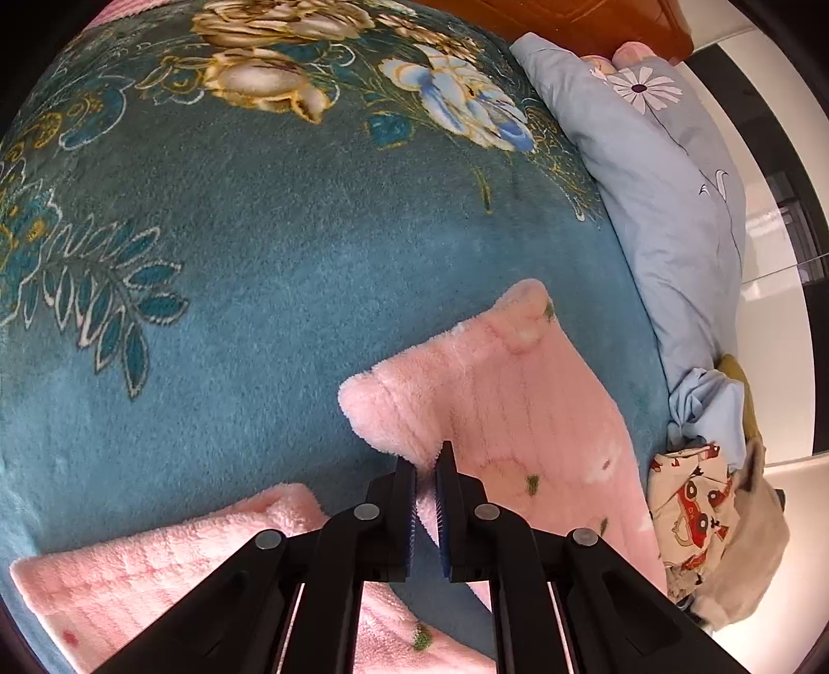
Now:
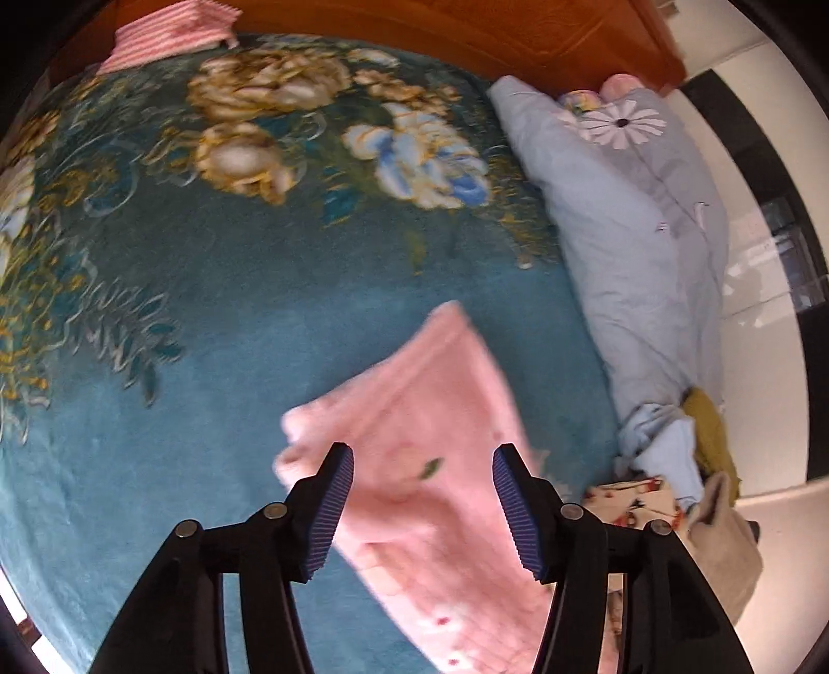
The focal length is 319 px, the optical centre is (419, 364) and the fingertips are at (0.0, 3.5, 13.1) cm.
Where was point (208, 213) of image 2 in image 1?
[222, 128]
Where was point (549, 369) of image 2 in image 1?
[616, 329]
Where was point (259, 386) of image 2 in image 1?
[310, 351]
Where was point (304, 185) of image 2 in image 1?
[344, 107]
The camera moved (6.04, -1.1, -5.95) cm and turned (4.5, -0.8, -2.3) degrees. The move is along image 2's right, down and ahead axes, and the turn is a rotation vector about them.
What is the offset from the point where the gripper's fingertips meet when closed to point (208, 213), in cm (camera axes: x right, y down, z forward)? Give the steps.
Match in image 1: (222, 128)
Lens distortion: too large to triangulate
Depth by eye ≈ 19.2 cm
Right of the camera ≈ -16.8 cm
Down from the camera ≈ -12.1 cm
From the fingertips = (right, down, depth) − fingertips = (-16.8, -12.1, 19.2) − (0.0, 3.5, 13.1) = (-16.8, -15.6, 6.1) cm
Between the fingers? no
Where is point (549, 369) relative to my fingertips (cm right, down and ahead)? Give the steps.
Match in image 1: (616, 329)
Lens distortion: too large to triangulate
Depth by eye ≈ 34.0 cm
Right of the camera ≈ 14.7 cm
Down from the camera ≈ 0.5 cm
From the fingertips = (right, down, depth) − fingertips = (14.7, 0.5, 34.0) − (0.0, 3.5, 13.1) = (14.7, -3.0, 20.9) cm
Between the fingers? no
